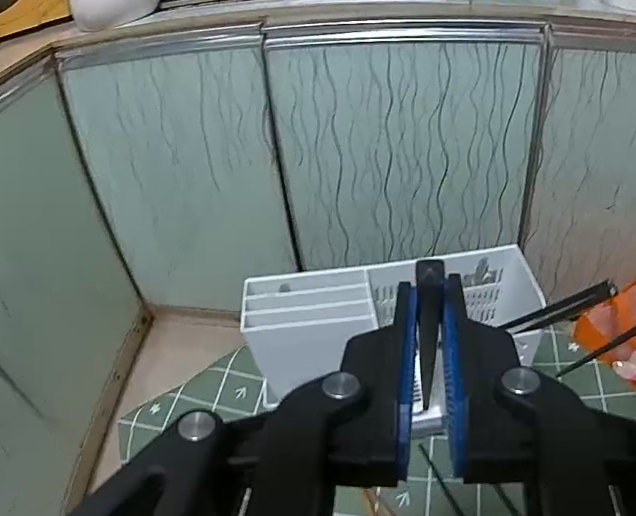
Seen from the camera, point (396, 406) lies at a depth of 3in.
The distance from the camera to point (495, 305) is 17in.
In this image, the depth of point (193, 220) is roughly 37in.
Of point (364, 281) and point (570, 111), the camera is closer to point (364, 281).
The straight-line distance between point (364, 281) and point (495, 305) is 6in.
